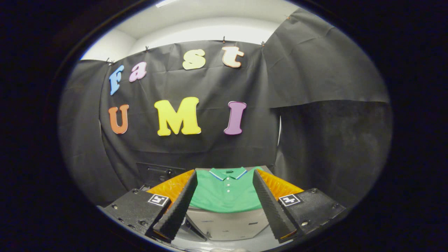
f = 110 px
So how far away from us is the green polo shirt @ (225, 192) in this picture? 0.310m.
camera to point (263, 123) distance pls 0.850m.
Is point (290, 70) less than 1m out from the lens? Yep.
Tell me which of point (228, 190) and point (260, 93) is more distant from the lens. Point (260, 93).
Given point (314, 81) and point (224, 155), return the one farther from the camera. Point (224, 155).
